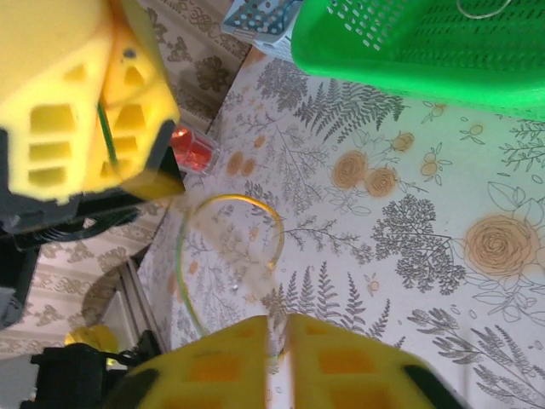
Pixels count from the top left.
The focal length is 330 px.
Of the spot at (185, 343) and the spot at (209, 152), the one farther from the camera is the spot at (209, 152).
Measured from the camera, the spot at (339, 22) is 30.3 cm away.
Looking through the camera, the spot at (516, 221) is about 20.6 cm away.
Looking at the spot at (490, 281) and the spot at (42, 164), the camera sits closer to the spot at (42, 164).
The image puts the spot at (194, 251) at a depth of 49.0 cm.
